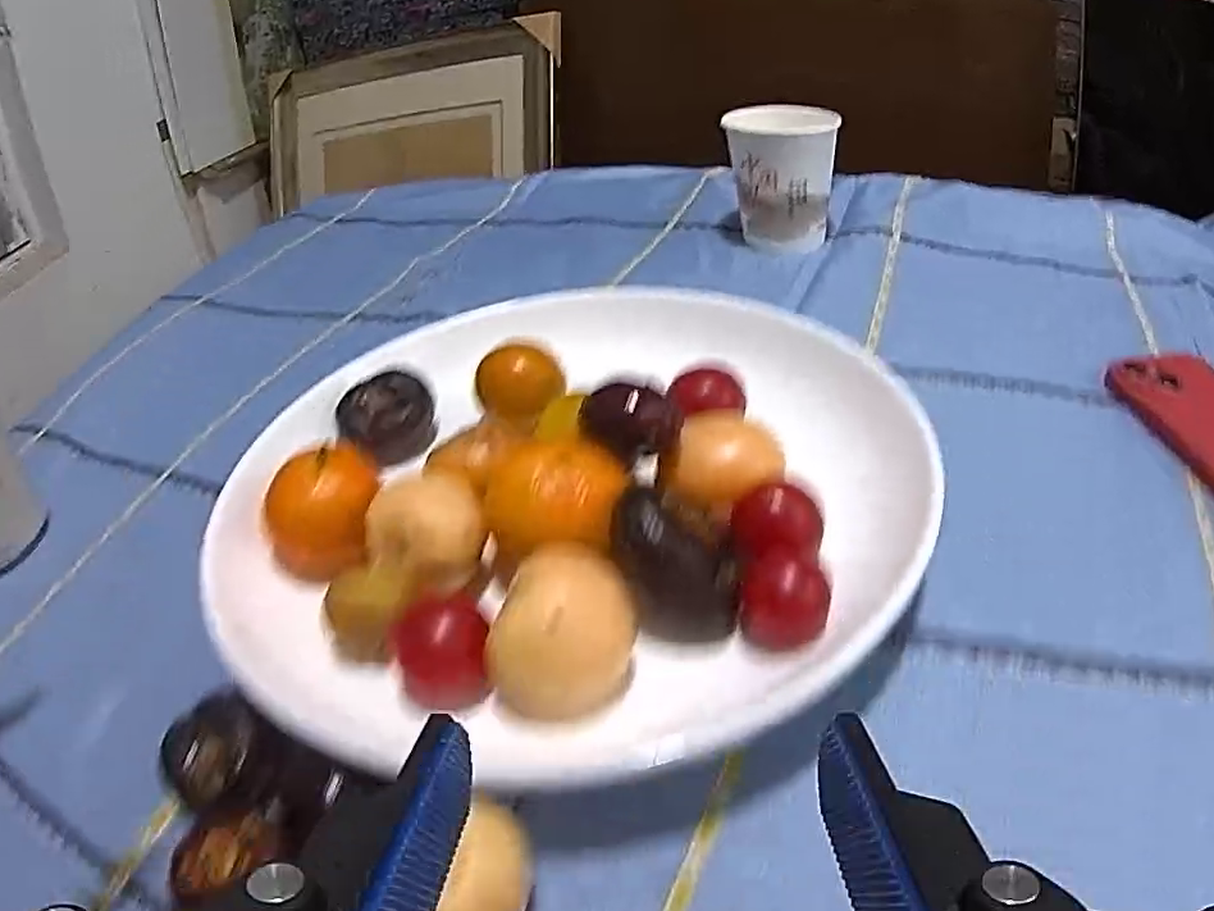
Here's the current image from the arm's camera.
The physical width of the tan round fruit at pixel (561,650) comes out to 3.7 centimetres.
The camera is separated from the paper cup at pixel (781,146) by 41.5 centimetres.
Seen from the camera, the smooth dark red fruit at pixel (781,586) lies at a depth of 21.5 centimetres.
When the tan round fruit at pixel (561,650) and the white plate at pixel (852,429) are compared by camera distance, the farther is the white plate.
The estimated width of the smooth dark red fruit at pixel (781,586) is 2.5 centimetres.
